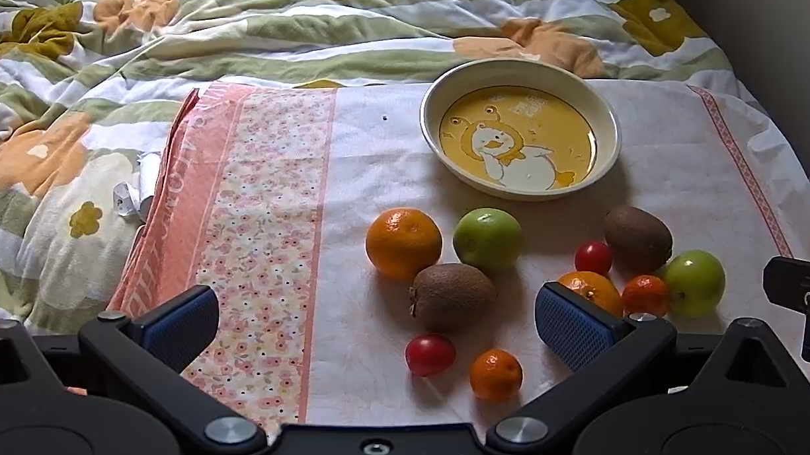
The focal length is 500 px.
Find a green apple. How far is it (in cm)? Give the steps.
Position in the image: (487, 239)
Edge pixels: (457, 224), (519, 254)
Apparent size = sqrt((519 - 457)**2 + (254 - 224)**2) = 69 px
True size ~ 5.4 cm
Distance = focal length * true size / apparent size = 500 * 5.4 / 69 = 39.1 cm
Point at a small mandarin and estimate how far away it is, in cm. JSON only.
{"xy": [495, 374], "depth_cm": 30.6}
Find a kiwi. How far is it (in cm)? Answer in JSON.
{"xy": [637, 239], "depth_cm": 36.6}
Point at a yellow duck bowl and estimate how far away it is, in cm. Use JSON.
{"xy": [518, 129], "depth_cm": 49.7}
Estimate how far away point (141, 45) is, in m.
1.03
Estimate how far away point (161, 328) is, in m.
0.11
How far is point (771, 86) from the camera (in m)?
0.88
